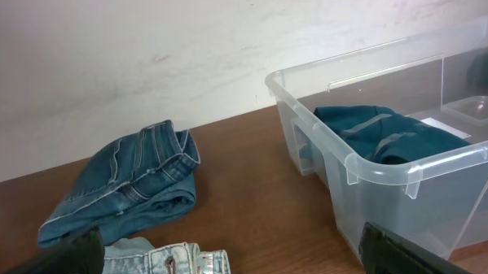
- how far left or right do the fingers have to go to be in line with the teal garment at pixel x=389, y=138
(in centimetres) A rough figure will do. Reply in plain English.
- The lateral move that lines the hand up with the teal garment at pixel x=389, y=138 is 17 centimetres right.
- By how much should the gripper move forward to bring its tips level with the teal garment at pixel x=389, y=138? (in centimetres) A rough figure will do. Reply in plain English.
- The forward distance from the fingertips along the tool axis to the teal garment at pixel x=389, y=138 is 19 centimetres.
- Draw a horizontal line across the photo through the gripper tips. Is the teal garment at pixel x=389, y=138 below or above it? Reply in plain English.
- In the photo, the teal garment at pixel x=389, y=138 is above the gripper tips.
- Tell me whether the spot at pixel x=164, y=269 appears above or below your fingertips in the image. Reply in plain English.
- In the image, the spot at pixel x=164, y=269 is below the fingertips.
